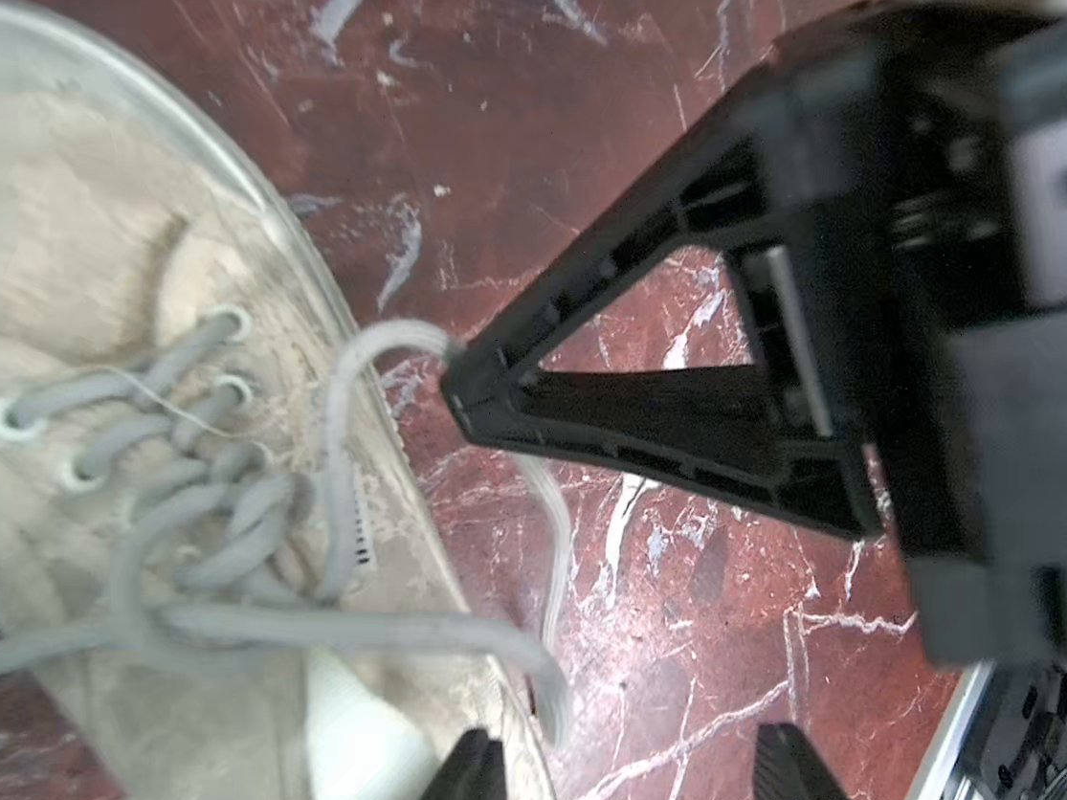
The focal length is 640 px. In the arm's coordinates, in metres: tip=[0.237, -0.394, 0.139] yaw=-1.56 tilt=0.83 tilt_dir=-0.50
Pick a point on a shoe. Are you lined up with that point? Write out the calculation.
Shoe: pixel (53, 283)
Where the gripper would land, going straight down: (500, 679)
Error right in the picture ≈ -0.100 m
Error up in the picture ≈ 0.083 m
Picture right, in the arm's axes = (cos(yaw), sin(yaw)) = (cos(-1.56), sin(-1.56)) = (0.011, -1.000)
Picture up, in the arm's axes = (-sin(yaw), cos(yaw)) = (1.000, 0.011)
Move = error right × picture right + error up × picture up = -0.100 × (0.011, -1.000) + 0.083 × (1.000, 0.011) = (0.082, 0.101) m
Target = tip + move = (0.237, -0.394) + (0.082, 0.101) = (0.319, -0.293) m
Length of the move = √(0.082² + 0.101²) = 0.130 m
Lined up (within 0.02 m)? 0.130 ≥ 0.02, so no
